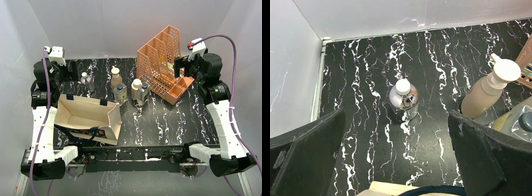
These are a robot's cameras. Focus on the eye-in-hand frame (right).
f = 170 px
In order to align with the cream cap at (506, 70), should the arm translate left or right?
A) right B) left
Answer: A
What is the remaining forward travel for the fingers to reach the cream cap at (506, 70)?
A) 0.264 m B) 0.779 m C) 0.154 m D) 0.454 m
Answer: C
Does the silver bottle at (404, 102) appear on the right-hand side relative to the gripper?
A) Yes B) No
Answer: A
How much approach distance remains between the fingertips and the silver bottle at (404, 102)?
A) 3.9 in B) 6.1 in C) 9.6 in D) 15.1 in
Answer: B
